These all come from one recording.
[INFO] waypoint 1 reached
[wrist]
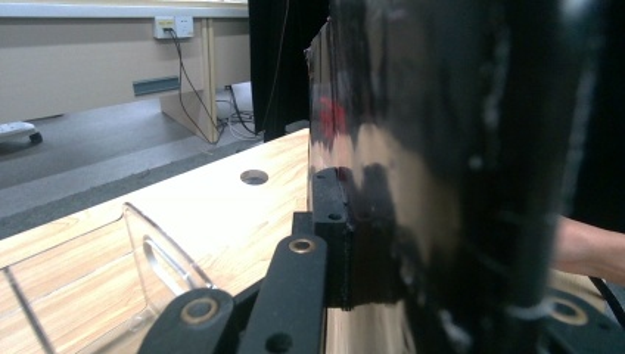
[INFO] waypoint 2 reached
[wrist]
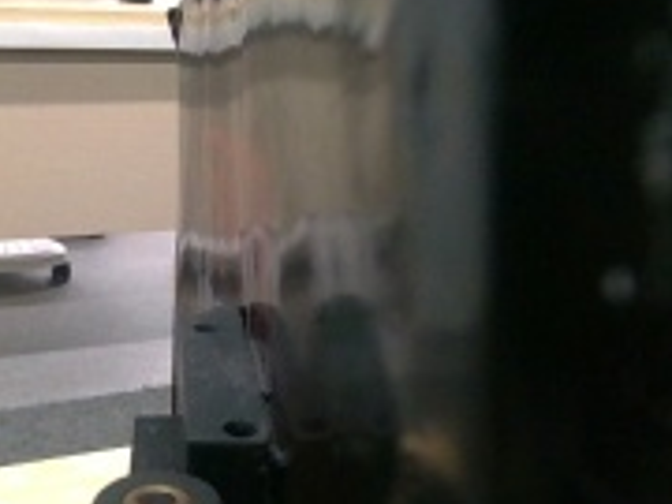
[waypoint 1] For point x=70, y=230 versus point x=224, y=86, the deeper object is point x=224, y=86.
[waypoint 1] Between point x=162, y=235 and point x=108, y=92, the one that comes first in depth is point x=162, y=235.
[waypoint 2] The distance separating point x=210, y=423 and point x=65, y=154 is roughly 56.3 inches.
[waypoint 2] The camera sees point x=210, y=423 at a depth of 3.5 inches.
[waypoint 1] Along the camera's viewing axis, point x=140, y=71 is 54.0 inches out.
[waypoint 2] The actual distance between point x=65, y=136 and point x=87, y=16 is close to 8.2 inches.
